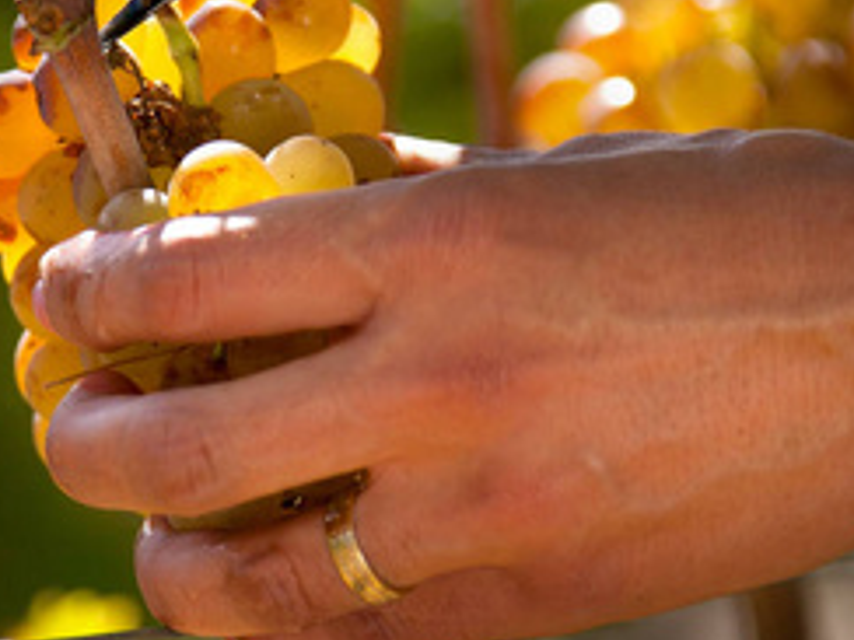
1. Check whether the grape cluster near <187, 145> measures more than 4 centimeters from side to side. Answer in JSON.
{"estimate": true}
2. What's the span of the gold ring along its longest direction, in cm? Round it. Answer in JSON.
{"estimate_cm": 2}
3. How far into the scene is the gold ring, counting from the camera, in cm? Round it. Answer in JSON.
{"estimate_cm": 39}
